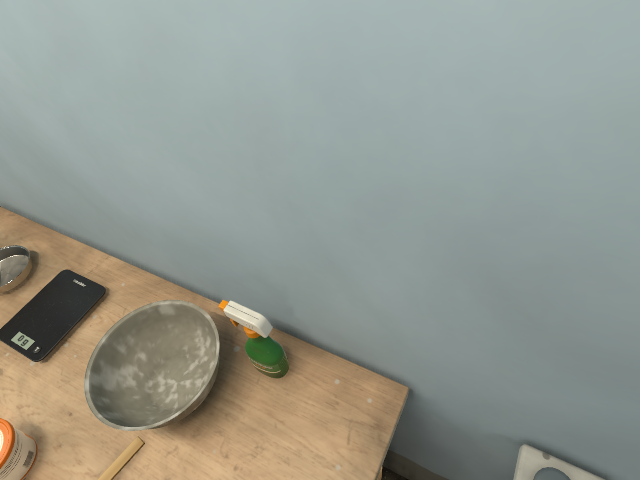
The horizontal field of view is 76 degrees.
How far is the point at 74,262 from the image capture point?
3.710 feet

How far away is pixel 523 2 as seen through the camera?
0.859ft

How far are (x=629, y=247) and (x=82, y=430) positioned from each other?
3.191ft

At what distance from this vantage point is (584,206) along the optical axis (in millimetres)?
348

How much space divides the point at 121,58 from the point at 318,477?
73.1 centimetres

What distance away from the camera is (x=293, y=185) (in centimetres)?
51.6

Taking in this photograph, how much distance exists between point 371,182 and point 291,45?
16.0 centimetres

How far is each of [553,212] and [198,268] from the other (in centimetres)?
71.7

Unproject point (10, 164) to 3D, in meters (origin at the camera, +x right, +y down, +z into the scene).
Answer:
(-0.740, -0.180, 0.975)

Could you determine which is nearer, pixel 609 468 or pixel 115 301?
pixel 609 468

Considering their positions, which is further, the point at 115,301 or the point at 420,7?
the point at 115,301

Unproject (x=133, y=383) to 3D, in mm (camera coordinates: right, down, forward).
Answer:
(-393, 302, 859)

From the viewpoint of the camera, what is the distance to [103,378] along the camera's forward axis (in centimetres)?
81.1

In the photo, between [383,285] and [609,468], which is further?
[609,468]

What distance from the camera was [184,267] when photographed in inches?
36.74

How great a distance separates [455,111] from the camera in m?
0.339

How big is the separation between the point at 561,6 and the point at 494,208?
7.17 inches

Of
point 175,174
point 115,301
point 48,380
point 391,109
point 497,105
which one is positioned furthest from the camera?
point 115,301

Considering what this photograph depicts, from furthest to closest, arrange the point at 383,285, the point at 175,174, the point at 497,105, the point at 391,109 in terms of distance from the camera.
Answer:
the point at 175,174 > the point at 383,285 > the point at 391,109 > the point at 497,105

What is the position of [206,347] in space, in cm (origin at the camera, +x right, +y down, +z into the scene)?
(-24.7, 23.4, 88.7)

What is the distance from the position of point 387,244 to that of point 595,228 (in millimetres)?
222

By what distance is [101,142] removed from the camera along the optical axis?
2.213 feet

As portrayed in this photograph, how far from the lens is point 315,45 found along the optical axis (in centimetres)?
35.5
